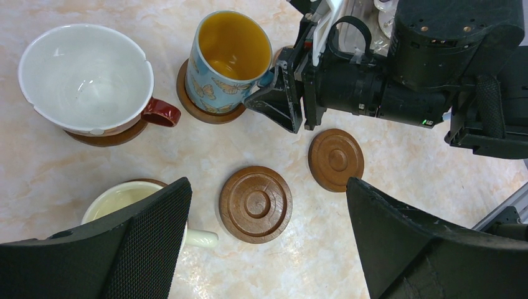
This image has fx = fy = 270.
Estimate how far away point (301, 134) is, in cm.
44.8
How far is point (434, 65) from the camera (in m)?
0.176
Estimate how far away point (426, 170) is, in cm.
55.4
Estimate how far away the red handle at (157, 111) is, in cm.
27.8
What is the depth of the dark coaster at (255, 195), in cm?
37.5
